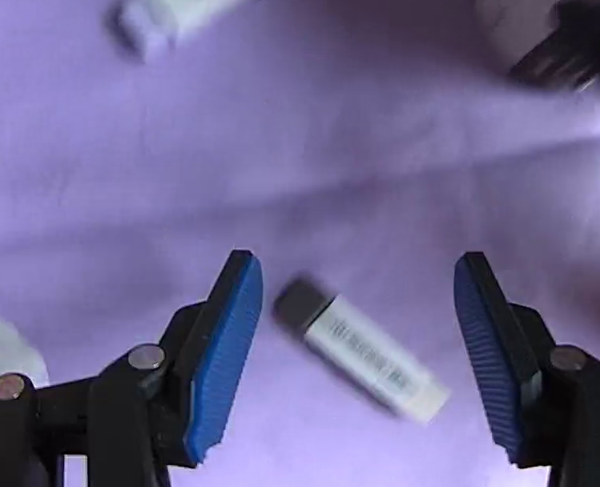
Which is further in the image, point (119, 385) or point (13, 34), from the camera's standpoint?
point (13, 34)

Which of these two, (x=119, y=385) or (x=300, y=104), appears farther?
(x=300, y=104)

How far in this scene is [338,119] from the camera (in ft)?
0.535

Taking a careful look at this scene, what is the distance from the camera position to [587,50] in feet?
0.411

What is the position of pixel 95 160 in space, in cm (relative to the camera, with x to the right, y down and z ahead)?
(-6.8, -2.4, 15.1)

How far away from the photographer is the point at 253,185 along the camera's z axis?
158mm

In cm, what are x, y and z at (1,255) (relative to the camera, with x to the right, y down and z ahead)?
(-10.1, 0.9, 14.5)

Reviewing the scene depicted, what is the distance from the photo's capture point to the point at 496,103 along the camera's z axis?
0.172m

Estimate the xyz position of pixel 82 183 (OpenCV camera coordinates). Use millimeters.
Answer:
(-72, -16, 150)

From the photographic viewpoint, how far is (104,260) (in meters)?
0.150

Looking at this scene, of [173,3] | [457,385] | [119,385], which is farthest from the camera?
[457,385]

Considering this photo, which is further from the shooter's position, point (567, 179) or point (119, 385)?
point (567, 179)

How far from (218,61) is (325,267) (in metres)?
0.078

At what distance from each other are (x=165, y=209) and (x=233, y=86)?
0.047m

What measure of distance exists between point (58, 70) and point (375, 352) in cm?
14.2

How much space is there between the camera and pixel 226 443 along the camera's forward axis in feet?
0.500

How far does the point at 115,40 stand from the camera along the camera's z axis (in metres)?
0.154

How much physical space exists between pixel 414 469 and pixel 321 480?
3.3 cm

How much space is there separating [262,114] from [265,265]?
50 mm

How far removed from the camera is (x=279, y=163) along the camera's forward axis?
16.0cm

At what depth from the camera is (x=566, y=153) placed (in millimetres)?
175

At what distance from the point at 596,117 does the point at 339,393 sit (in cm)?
15.4

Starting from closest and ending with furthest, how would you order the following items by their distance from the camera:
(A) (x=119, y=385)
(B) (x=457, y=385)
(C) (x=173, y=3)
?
(A) (x=119, y=385) < (C) (x=173, y=3) < (B) (x=457, y=385)
